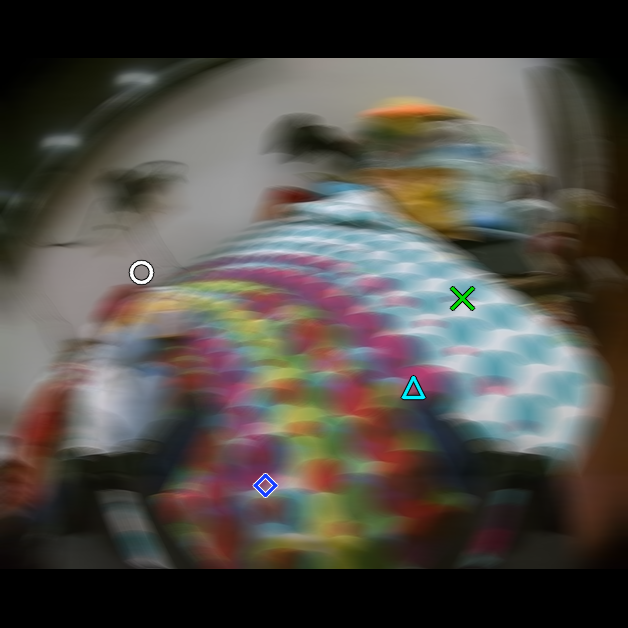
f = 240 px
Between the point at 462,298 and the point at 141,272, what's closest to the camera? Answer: point at 462,298
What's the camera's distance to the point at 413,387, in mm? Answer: 125
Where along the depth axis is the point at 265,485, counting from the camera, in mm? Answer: 110
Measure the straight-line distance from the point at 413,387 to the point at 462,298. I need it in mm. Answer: 83
